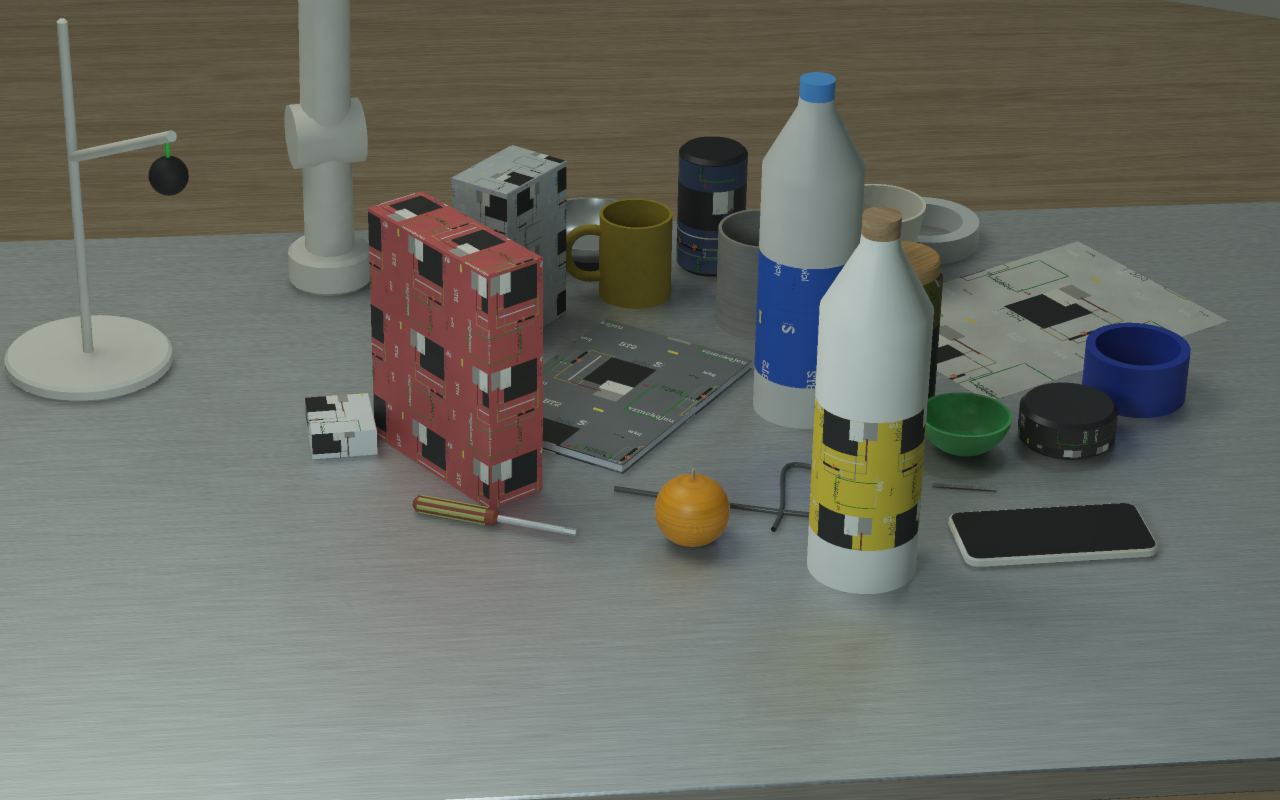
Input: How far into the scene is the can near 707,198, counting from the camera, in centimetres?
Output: 284 centimeters
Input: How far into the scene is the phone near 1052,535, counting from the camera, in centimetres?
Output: 244 centimeters
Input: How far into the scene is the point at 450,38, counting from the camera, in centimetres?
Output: 561 centimeters
